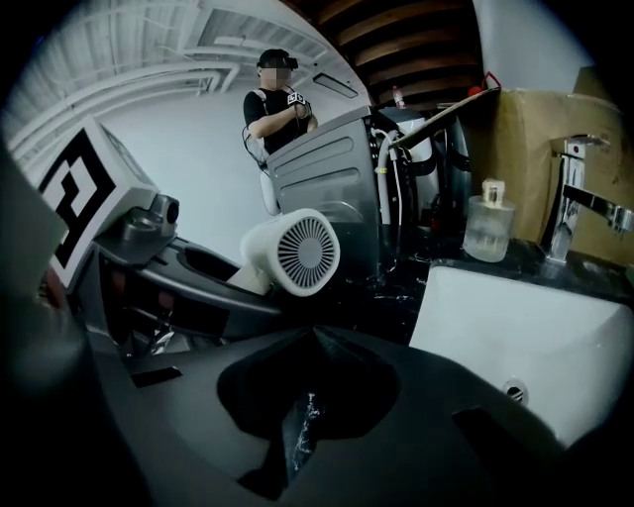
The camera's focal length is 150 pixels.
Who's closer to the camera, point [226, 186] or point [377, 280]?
point [377, 280]

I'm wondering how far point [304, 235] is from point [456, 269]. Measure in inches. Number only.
8

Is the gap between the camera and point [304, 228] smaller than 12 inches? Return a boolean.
true

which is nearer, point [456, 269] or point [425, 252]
point [456, 269]

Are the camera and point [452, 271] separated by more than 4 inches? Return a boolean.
true

